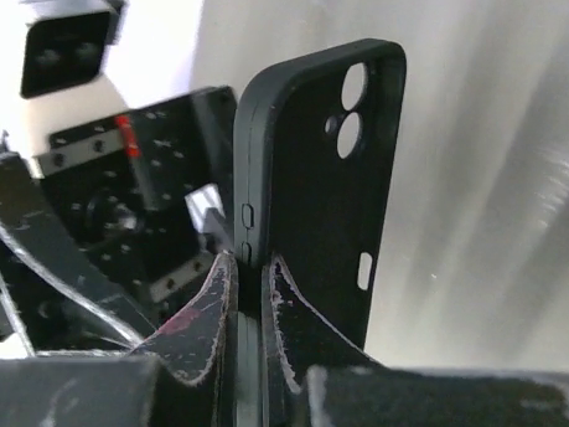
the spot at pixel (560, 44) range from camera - 19.4 cm.
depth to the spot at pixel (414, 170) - 26.6 cm.
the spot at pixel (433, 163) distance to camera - 25.5 cm.
